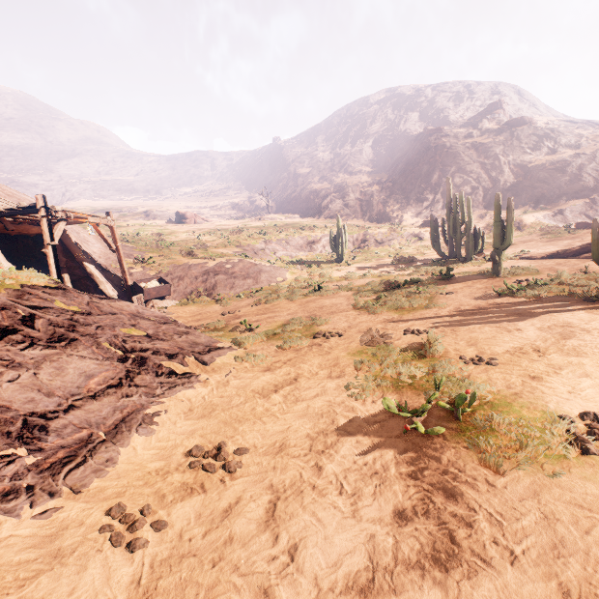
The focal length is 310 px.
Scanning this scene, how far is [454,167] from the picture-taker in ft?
171

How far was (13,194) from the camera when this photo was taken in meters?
15.1

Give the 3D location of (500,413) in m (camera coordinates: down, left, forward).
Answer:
(1.51, -2.65, 4.08)

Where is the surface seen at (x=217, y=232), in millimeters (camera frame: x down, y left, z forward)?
(-9637, 11714, 44236)

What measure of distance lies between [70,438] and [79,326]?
2.38 m

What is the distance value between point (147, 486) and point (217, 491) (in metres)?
0.85

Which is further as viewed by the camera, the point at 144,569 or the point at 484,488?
the point at 484,488

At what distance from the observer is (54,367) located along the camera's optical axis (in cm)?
476

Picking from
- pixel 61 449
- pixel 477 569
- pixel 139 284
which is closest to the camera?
pixel 477 569

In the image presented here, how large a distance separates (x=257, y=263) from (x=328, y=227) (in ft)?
80.6

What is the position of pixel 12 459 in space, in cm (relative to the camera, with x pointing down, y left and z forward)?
(178, 321, 345)

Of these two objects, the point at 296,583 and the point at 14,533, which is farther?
the point at 14,533

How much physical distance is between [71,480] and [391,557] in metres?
3.49

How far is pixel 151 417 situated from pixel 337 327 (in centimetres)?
583

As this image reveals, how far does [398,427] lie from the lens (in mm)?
4287

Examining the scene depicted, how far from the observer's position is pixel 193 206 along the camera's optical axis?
78.8 metres

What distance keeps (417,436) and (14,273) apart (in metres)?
7.84

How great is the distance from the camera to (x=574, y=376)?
16.4 ft

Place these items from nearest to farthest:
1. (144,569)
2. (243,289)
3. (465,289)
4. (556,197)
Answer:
(144,569)
(465,289)
(243,289)
(556,197)

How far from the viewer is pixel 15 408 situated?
3961mm

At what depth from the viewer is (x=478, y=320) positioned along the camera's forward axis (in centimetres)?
839

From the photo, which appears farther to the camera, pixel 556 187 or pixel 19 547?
pixel 556 187

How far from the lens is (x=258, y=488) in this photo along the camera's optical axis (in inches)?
139
